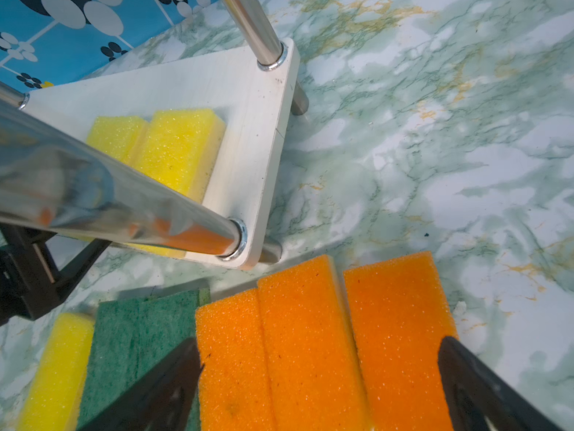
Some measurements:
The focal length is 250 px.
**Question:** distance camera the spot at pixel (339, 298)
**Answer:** 189 mm

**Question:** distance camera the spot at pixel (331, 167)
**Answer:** 243 mm

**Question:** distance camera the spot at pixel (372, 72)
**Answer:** 251 mm

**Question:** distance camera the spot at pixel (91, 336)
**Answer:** 303 mm

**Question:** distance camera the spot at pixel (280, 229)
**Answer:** 252 mm

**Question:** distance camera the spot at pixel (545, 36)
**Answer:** 184 mm

